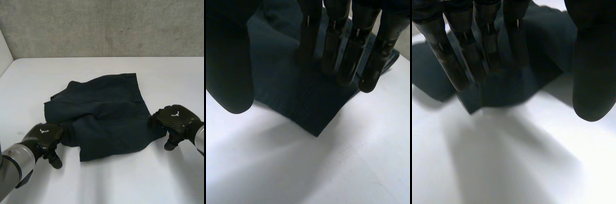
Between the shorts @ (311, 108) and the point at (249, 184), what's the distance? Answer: 10.1 centimeters
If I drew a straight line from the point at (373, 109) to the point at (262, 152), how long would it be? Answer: 20.1 centimeters
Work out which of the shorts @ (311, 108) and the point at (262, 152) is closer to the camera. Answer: the point at (262, 152)
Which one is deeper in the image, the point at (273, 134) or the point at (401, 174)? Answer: the point at (401, 174)
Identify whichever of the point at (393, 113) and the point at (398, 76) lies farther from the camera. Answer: the point at (398, 76)
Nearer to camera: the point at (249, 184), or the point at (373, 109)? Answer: the point at (249, 184)
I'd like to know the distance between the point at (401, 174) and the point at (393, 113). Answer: 12.1 centimeters
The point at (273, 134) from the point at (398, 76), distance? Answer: 40.6 centimeters
